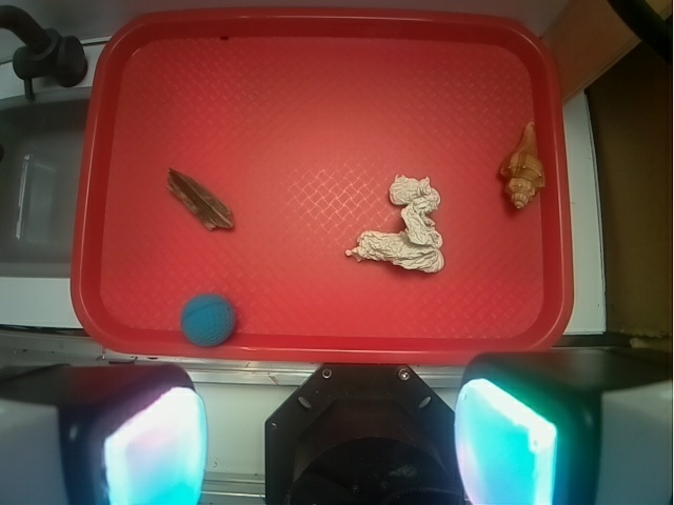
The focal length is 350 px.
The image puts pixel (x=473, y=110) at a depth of 30.4 centimetres.
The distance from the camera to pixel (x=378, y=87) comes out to 30.7 centimetres.
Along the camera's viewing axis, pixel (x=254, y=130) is 30.4 centimetres out.
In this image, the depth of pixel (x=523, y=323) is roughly 28.7 centimetres.
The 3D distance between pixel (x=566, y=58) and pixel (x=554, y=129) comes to 6.8 centimetres.
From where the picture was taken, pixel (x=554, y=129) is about 28.7 centimetres away.
